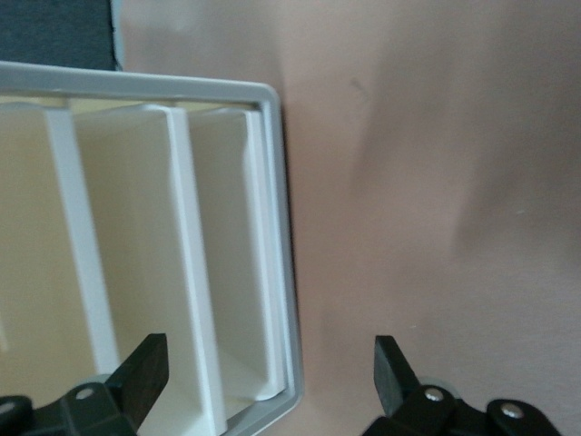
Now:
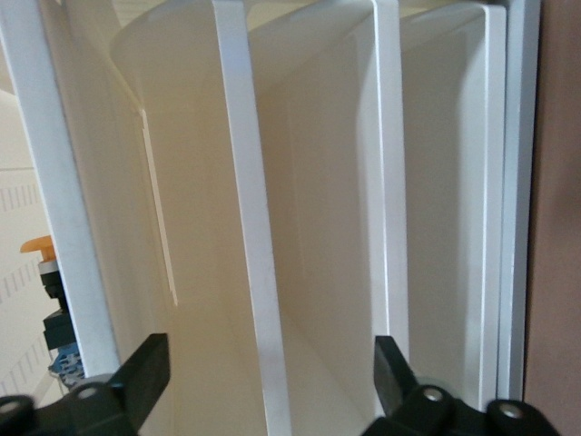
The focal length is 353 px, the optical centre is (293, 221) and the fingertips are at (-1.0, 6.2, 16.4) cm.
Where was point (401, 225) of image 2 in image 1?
[199, 255]
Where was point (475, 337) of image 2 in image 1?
[266, 323]
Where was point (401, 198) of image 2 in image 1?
[198, 238]
